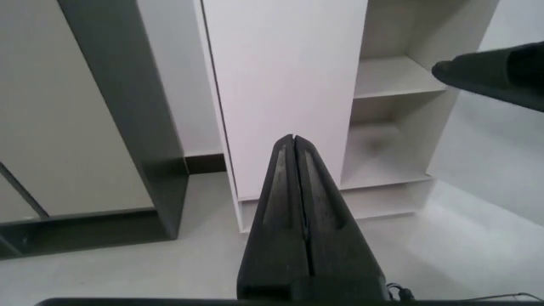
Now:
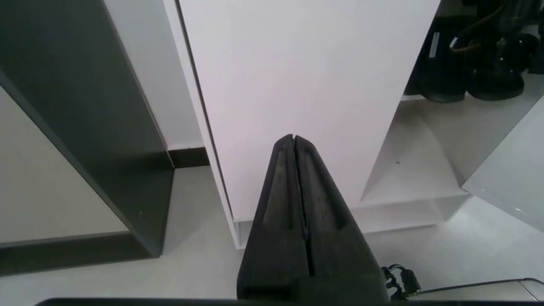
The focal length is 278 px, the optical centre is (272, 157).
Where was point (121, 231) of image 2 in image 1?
[147, 208]
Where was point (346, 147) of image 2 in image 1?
[321, 129]
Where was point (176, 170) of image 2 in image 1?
[190, 176]
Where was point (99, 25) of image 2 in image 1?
[142, 52]
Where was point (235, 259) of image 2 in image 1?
[239, 243]
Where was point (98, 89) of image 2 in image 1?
[139, 94]
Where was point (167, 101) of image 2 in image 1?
[186, 113]
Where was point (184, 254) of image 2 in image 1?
[195, 239]
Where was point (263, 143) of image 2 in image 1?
[258, 124]
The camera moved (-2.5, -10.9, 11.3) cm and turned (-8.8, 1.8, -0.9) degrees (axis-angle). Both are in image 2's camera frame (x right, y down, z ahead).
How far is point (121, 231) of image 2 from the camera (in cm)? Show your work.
In image 1: (147, 208)
Lens distortion: small
Corrected for the turn = (147, 208) rotated by (8.8, -1.8, 0.9) degrees = (138, 163)
Parallax in y = 163 - 231 = -68 px
Pixels from centre = 163 - 157 = 6 px
Depth = (focal length * move down - pixels from centre * move ahead) / parallax = (278 * (-10.9) - 6 * 11.3) / (-68) = (-3030.2 - 67.8) / (-68) = -3098 / (-68) = 45.6 cm
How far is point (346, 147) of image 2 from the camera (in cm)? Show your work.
In image 1: (321, 129)
Lens distortion: small
Corrected for the turn = (321, 129) rotated by (8.8, -1.8, 0.9) degrees = (314, 86)
Parallax in y = 86 - 147 = -61 px
Pixels from centre = 86 - 157 = -71 px
Depth = (focal length * move down - pixels from centre * move ahead) / parallax = (278 * (-10.9) - (-71) * 11.3) / (-61) = (-3030.2 - (-802.3)) / (-61) = -2227.9 / (-61) = 36.5 cm
